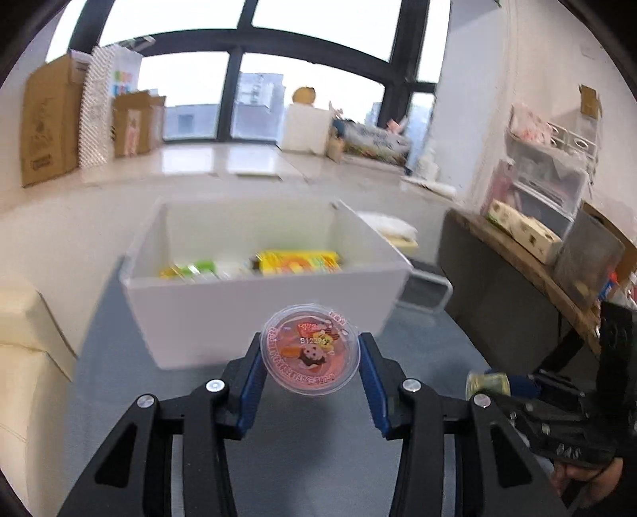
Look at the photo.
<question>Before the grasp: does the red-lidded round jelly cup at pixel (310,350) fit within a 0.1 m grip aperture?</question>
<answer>yes</answer>
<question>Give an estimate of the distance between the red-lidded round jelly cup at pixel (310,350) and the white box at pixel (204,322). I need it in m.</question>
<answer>0.129 m</answer>
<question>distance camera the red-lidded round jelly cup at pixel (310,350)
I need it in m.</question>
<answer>0.110 m</answer>
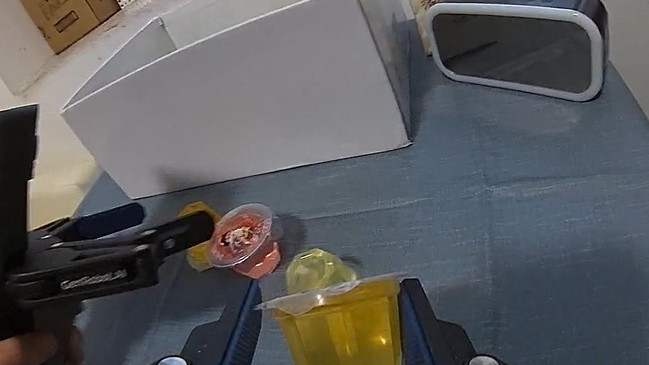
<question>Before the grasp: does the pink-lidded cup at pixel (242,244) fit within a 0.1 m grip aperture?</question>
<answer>yes</answer>
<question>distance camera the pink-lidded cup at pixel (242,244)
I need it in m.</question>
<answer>0.228 m</answer>
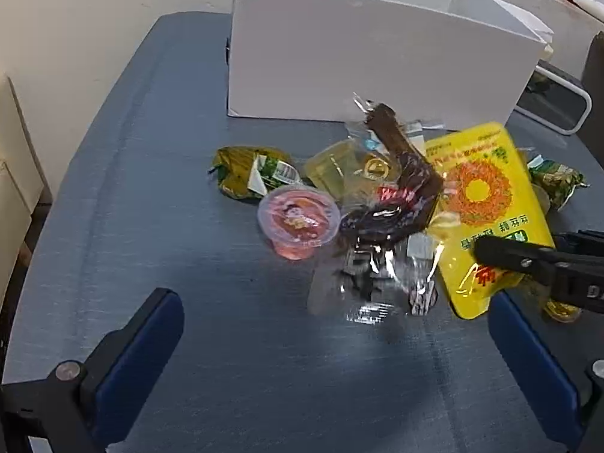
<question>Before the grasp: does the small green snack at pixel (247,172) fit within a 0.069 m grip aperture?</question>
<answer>yes</answer>
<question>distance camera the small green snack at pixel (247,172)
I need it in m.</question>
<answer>0.224 m</answer>
